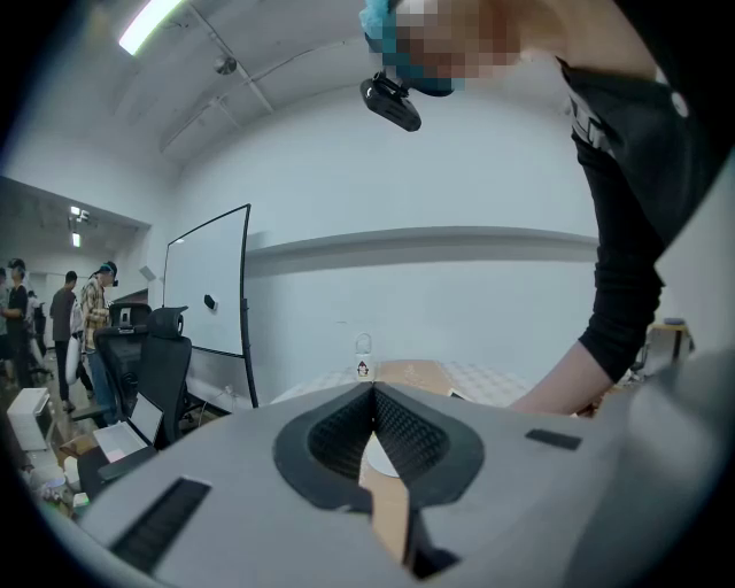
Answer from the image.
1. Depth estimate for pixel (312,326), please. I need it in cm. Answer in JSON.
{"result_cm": 105.5}
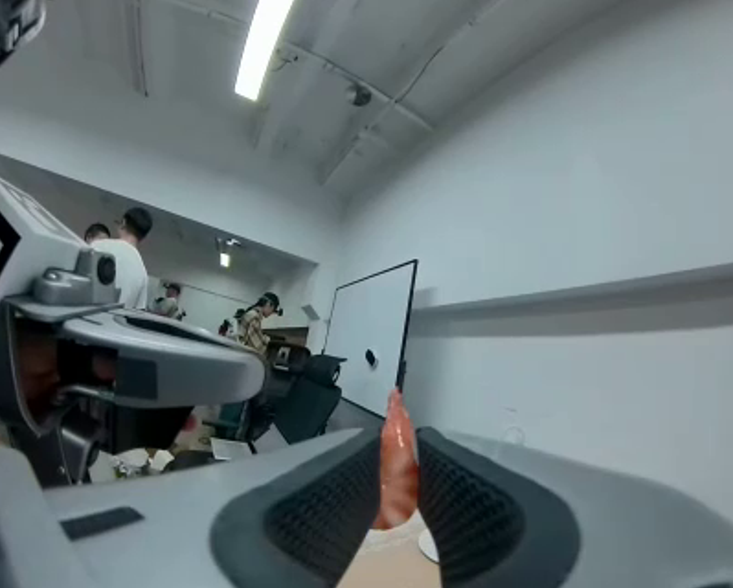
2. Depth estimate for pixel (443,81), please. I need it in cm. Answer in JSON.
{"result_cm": 162.8}
